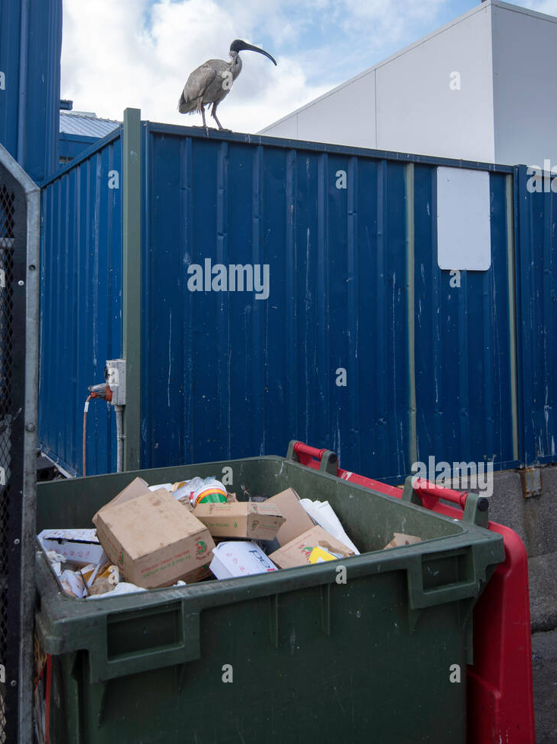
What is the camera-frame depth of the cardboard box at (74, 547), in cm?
236.3
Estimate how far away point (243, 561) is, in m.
2.14
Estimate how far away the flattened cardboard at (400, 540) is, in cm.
226.0
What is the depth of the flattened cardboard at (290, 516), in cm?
261.1
